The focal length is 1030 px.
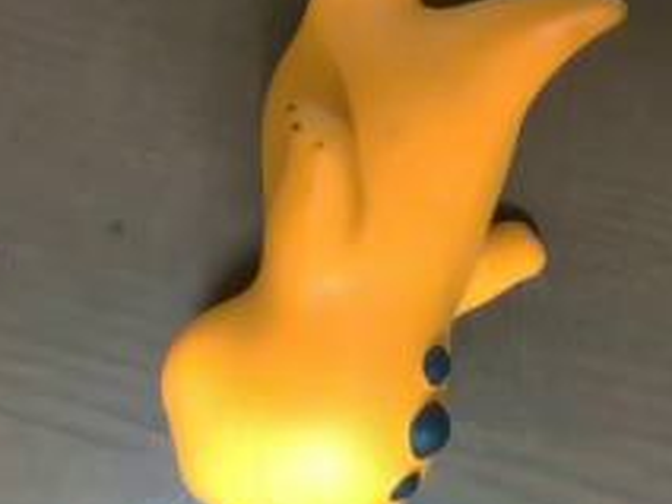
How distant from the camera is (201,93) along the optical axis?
0.971 feet

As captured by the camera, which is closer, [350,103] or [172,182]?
[350,103]

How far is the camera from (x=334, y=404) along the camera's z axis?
0.227 meters

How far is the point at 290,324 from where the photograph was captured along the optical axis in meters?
0.230

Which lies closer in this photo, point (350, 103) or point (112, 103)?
point (350, 103)

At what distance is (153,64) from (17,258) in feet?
0.210

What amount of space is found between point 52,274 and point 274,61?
8.4 centimetres

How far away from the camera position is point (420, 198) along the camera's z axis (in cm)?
22.8

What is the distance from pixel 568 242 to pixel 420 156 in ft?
0.269

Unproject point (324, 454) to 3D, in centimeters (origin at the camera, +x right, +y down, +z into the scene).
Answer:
(-0.2, 4.5, 22.8)

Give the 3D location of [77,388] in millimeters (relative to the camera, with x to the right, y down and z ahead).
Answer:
(-69, 38, 292)

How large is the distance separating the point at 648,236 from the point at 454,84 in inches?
3.65

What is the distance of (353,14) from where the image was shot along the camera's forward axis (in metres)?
0.238

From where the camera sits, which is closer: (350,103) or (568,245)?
(350,103)

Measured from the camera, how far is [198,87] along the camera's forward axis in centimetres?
29.6

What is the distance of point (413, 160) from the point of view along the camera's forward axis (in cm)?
22.8

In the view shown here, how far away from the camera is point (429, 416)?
0.232 m

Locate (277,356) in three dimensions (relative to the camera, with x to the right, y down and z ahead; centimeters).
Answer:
(-1.2, 2.3, 23.0)

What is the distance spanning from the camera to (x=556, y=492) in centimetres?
28.8

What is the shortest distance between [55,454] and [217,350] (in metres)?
0.080

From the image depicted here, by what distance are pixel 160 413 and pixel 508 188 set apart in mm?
116
